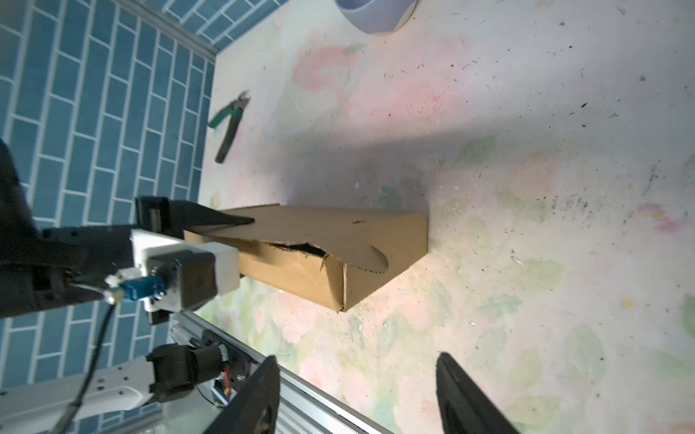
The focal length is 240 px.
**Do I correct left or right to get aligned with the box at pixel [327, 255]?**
left

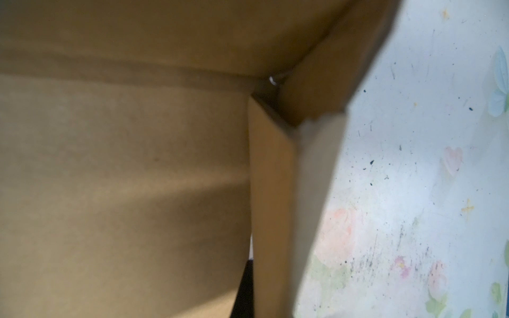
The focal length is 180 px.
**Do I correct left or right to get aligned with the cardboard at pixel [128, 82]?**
left

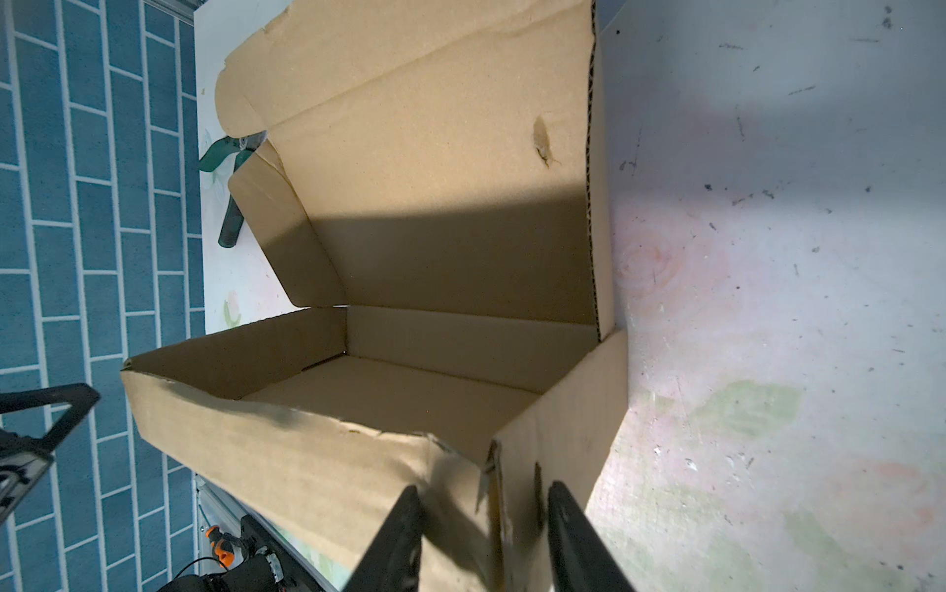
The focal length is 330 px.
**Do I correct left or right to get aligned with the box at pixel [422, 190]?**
left

